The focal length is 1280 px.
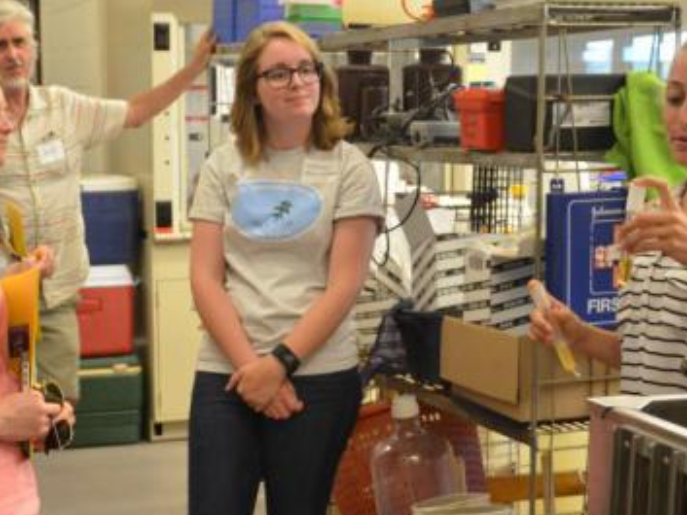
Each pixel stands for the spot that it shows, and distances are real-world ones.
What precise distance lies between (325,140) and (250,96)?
0.66 feet

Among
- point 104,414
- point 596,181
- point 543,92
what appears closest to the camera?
point 543,92

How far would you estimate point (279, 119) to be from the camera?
9.54 feet

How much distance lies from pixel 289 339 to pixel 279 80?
57 centimetres

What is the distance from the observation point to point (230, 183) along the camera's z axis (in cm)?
294

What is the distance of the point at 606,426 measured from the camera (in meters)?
1.46

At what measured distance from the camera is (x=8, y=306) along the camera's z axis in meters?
1.79

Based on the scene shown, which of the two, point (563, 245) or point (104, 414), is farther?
point (104, 414)

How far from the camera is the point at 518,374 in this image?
2633 millimetres

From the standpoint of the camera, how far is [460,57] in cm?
506

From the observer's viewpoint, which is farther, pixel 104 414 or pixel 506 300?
pixel 104 414

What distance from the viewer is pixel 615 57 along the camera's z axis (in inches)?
170

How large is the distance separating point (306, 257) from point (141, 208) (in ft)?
9.39

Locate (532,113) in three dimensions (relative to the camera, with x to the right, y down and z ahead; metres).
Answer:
(0.38, -0.29, 2.67)

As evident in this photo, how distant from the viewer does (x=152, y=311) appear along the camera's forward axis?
5465 millimetres

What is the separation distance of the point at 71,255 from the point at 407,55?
3.71 ft

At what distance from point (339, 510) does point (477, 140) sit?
1.18 metres

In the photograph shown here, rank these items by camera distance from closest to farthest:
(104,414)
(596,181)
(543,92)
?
(543,92) → (596,181) → (104,414)

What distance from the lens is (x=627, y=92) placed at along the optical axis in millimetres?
2578

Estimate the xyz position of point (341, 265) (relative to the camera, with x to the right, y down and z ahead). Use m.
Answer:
(-0.01, 0.02, 2.84)

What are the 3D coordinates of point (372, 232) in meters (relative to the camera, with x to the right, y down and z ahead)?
(0.06, -0.06, 2.89)

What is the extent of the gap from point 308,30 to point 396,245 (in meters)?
0.80

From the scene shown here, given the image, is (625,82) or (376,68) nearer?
(625,82)
